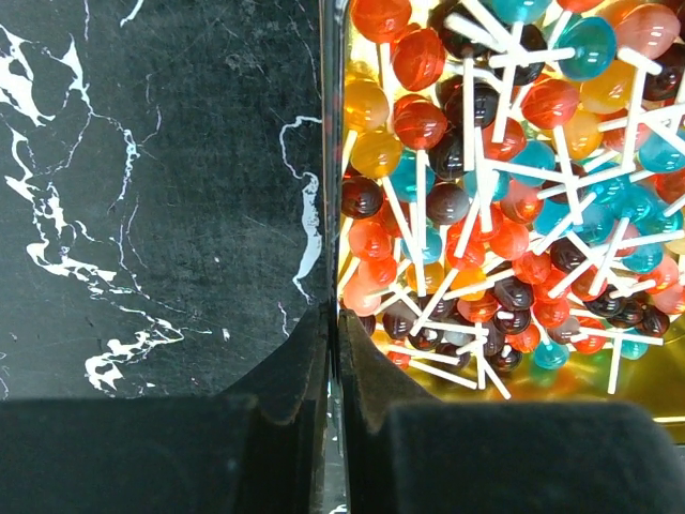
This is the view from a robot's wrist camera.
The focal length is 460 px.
Which is nearer to the camera, would you say: the surface at <466, 297> or the surface at <181, 380>?
=> surface at <466, 297>
Is the surface at <486, 43> nearer the camera than the surface at <57, 244> is?
=> yes
How far from the camera would you say the surface at <534, 299> is, in millimetres? Leave out the unit.
=> 182
Depth estimate for the surface at <653, 70>, please. Answer in millimetres. Leave out the unit.
=> 121
How far does the surface at <378, 365> lie from the point of view of this shot, in millimetres? Leave out the unit.
=> 94
how far away is the surface at <534, 299> from the surface at <653, 70>
Answer in millimetres. Leave out the unit.
=> 90
